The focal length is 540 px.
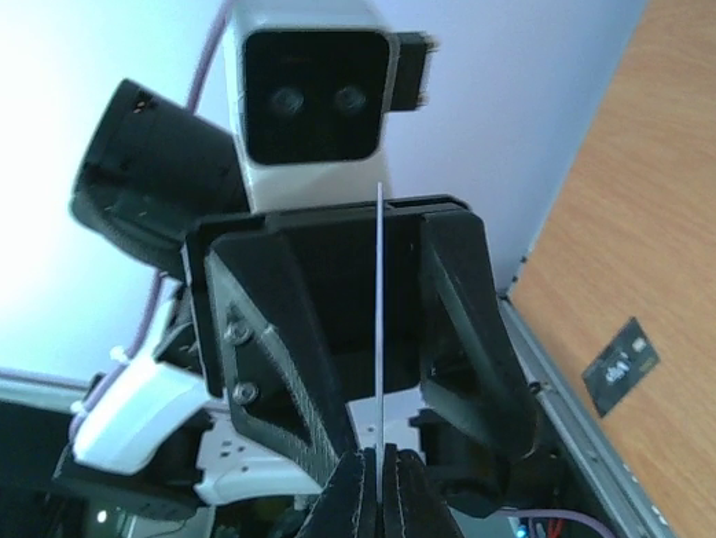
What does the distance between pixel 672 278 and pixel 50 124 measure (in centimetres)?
65.0

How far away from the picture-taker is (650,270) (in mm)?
462

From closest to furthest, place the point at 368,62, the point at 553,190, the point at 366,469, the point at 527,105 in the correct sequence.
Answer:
1. the point at 366,469
2. the point at 368,62
3. the point at 527,105
4. the point at 553,190

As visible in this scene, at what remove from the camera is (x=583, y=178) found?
595 millimetres

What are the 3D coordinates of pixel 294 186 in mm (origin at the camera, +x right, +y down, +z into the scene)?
(-20, -27, 178)

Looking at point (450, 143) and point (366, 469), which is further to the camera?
point (450, 143)

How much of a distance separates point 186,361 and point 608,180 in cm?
44.9

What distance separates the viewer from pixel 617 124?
555mm

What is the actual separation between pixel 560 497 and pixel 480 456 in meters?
0.10

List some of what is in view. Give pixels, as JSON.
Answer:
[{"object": "card", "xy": [378, 317]}]

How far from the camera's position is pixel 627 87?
1.820 feet

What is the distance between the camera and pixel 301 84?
15.3 centimetres

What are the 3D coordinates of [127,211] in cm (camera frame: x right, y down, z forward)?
(-10.1, -2.5, 24.0)

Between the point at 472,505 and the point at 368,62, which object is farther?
the point at 472,505

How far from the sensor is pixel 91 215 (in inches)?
9.75

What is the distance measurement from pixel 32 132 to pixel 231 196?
50.0cm

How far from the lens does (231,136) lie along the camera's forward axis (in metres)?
0.25

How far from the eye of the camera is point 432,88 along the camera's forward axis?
0.65 meters
